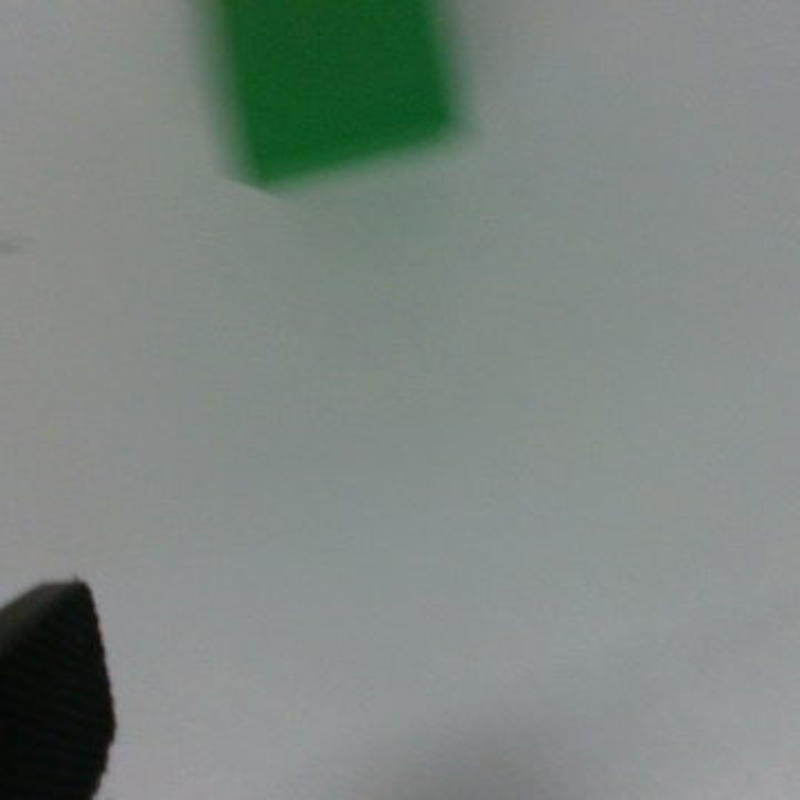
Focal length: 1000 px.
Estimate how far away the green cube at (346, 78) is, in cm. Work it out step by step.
True size ~ 4.6 cm
Edges: (234, 92), (446, 66)
Size in the image = sqrt((446 - 234)**2 + (92 - 66)**2) = 214 px
Depth = focal length * true size / size in the image = 1000 * 4.6 / 214 = 21.5 cm
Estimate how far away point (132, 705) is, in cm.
28.3
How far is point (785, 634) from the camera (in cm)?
29.2
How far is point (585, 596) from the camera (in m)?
0.287
